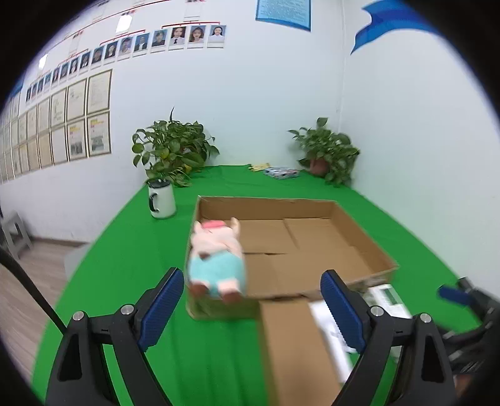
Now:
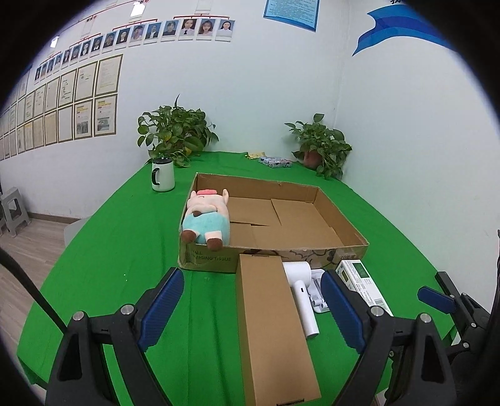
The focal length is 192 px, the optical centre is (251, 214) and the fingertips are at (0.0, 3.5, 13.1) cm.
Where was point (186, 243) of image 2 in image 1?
[196, 297]
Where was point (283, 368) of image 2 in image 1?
out of view
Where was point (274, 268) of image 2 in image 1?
[301, 313]
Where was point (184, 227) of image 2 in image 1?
[192, 275]
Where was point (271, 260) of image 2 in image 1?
[296, 304]
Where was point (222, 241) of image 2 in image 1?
[240, 292]
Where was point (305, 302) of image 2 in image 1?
[337, 347]
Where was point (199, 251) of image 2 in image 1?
[214, 304]
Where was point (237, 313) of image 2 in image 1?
[263, 366]
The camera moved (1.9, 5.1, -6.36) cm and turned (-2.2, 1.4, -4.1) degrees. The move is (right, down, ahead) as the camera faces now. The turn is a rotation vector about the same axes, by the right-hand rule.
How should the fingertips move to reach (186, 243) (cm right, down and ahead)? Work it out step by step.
Match in image 1: (196, 297)
Lens distortion: too large to triangulate
Estimated depth ≈ 32.5 cm
Right of the camera ≈ -11.7 cm
Down from the camera ≈ 5.2 cm
From the fingertips = (right, down, depth) − fingertips = (-11.7, 5.2, 32.5) − (0.0, 3.5, 13.1) = (-11.7, 1.7, 19.4) cm
Between the fingers? no
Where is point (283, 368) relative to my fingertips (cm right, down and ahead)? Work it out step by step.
Match in image 1: out of view, so can't triangulate
Estimated depth ≈ 17.0 cm
Right of the camera ≈ 3.8 cm
Down from the camera ≈ 18.1 cm
From the fingertips = (right, down, depth) − fingertips = (3.8, 18.1, 17.0) − (0.0, 3.5, 13.1) = (3.8, 14.6, 3.9) cm
Between the fingers? no
